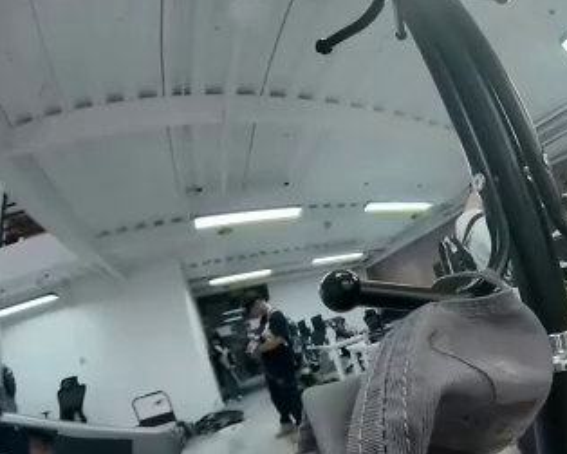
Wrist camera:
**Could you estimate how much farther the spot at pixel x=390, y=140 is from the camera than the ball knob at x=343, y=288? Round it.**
9 ft

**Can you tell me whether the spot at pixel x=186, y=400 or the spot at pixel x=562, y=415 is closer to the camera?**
The spot at pixel x=562, y=415

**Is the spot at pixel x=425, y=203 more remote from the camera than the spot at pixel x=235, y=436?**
Yes

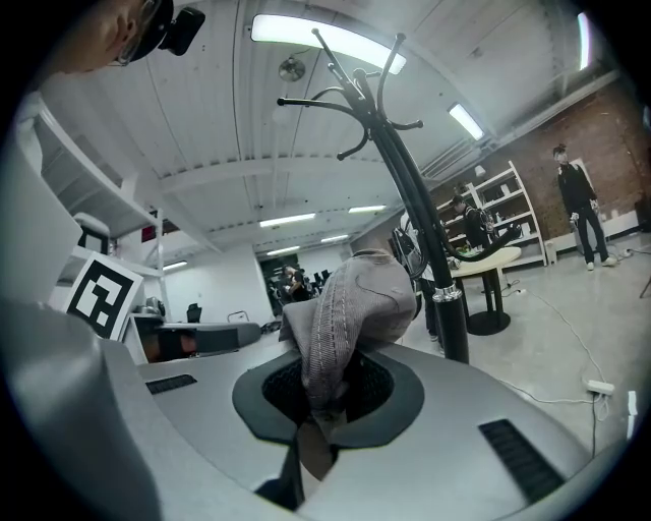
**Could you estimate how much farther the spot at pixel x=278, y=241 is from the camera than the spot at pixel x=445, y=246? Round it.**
16 ft

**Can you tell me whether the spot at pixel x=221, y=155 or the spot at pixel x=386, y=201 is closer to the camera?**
The spot at pixel x=221, y=155

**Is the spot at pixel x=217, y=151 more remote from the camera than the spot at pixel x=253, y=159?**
No

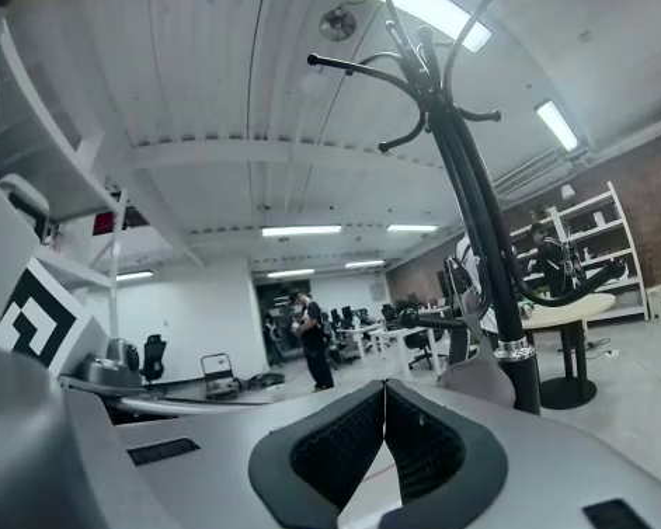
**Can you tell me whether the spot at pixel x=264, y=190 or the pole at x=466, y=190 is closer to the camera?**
The pole at x=466, y=190

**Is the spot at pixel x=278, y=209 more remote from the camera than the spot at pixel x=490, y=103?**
Yes

